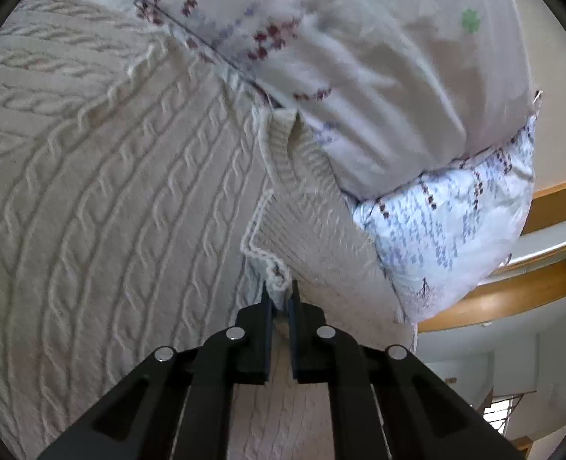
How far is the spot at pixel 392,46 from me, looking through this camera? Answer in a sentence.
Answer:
I'd say 107 mm.
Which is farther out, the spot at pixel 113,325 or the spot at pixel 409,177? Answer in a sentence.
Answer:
I'd go with the spot at pixel 409,177.
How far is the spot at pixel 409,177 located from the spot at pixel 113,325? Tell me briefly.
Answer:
Around 303 mm, point to point.
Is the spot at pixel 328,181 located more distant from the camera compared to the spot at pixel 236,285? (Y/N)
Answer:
Y
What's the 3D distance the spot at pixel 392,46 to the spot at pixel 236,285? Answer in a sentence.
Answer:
The distance is about 183 mm.
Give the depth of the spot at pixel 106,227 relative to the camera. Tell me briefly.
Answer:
Roughly 72 mm.
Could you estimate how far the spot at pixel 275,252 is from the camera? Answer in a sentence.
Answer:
The depth is 149 mm.
